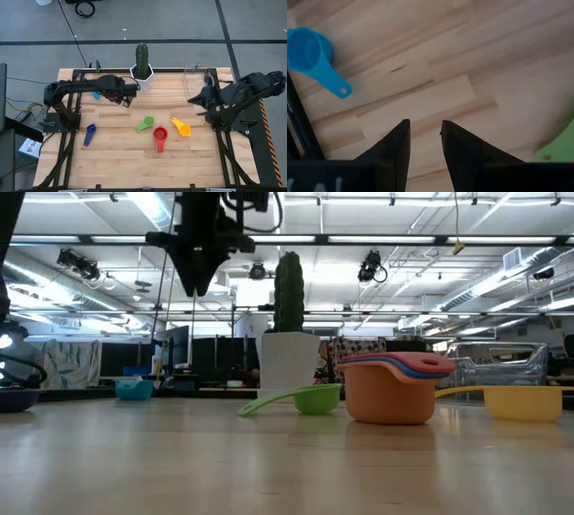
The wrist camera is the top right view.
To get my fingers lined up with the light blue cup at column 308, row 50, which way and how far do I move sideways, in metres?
0.198 metres to the left.
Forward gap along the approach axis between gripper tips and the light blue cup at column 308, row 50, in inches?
Approx. 8.7 inches.
